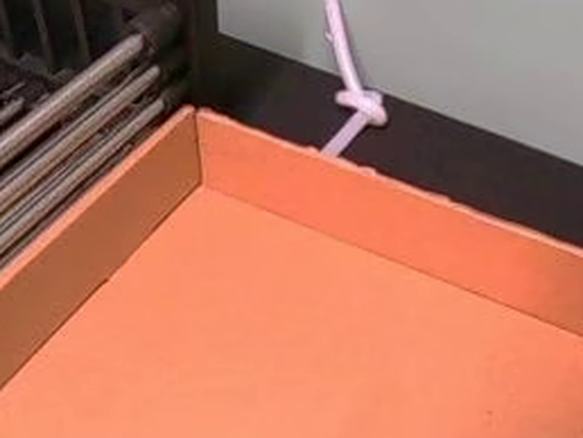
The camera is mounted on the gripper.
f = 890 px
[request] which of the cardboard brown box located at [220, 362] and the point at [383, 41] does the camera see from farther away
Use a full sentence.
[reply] Depth comparison of the cardboard brown box located at [220, 362] and the point at [383, 41]: the farther is the point at [383, 41].
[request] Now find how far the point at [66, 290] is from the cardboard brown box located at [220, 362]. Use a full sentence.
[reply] The Euclidean distance from the cardboard brown box located at [220, 362] to the point at [66, 290] measures 2.4 inches.
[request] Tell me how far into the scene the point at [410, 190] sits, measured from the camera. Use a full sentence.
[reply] The depth of the point at [410, 190] is 13.1 inches.
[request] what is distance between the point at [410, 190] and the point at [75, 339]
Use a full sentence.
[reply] Between the point at [410, 190] and the point at [75, 339], the distance is 5.3 inches.
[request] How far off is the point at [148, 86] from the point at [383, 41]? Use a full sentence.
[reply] The point at [383, 41] and the point at [148, 86] are 5.4 inches apart.
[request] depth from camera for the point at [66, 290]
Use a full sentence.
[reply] The point at [66, 290] appears at a camera distance of 12.9 inches.
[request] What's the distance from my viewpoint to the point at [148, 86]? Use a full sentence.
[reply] From the lens, the point at [148, 86] is about 13.7 inches away.
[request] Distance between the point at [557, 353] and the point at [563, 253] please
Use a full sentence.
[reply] The point at [563, 253] lies at a distance from the point at [557, 353] of about 1.5 inches.
